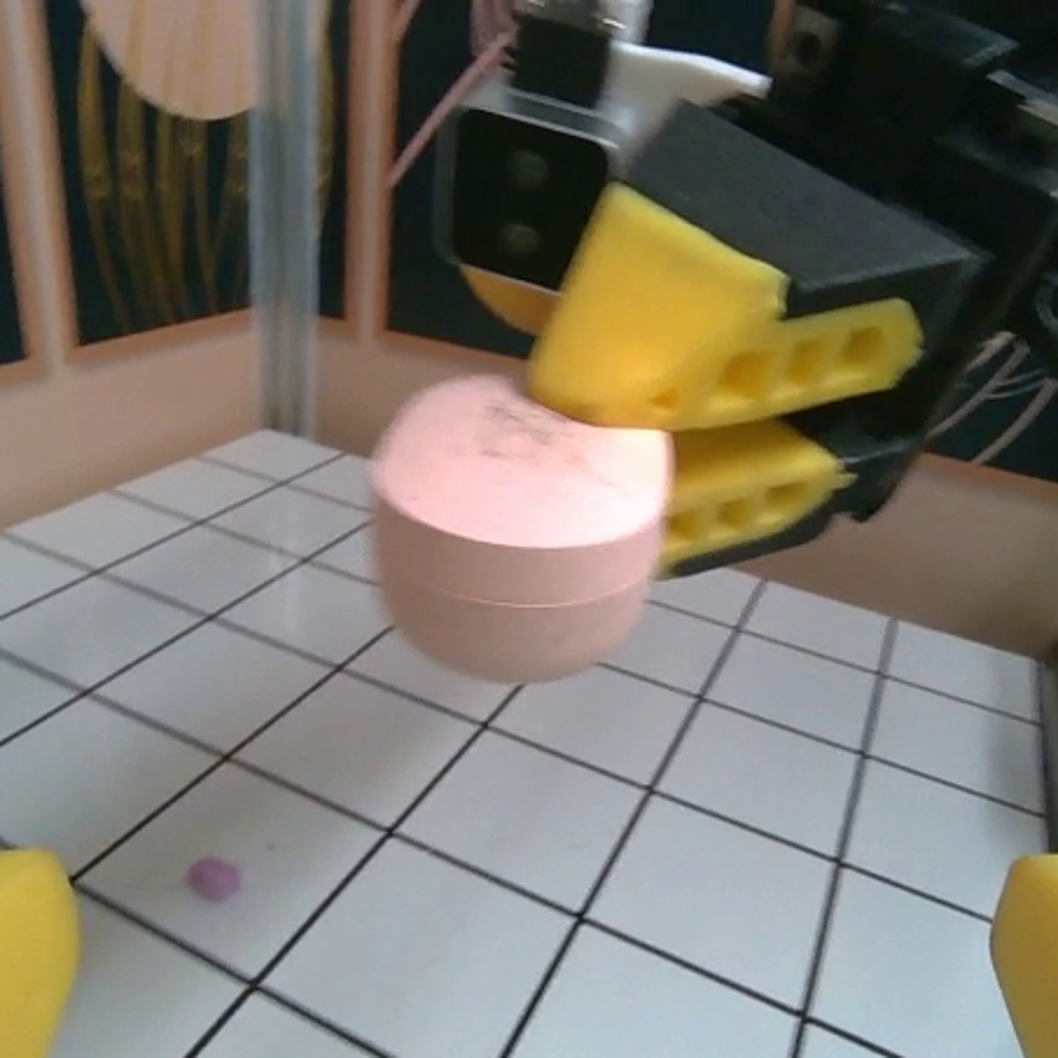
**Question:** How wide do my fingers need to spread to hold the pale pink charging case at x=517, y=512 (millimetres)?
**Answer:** 39

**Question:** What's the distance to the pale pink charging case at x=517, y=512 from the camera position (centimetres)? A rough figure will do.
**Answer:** 11

